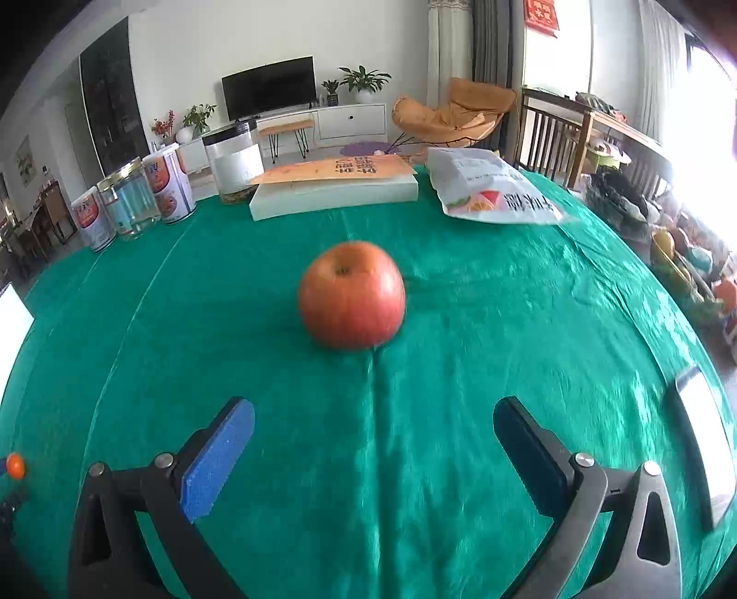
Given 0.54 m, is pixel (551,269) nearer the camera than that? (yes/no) Yes.
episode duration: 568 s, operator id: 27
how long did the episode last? the episode lasted 568 s.
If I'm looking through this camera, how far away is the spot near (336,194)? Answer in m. 0.307
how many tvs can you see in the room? there's one tv.
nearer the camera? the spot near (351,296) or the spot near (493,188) spot near (351,296)
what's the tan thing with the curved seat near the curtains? it's a lounge chair.
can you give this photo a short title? fruit on a green tablecloth
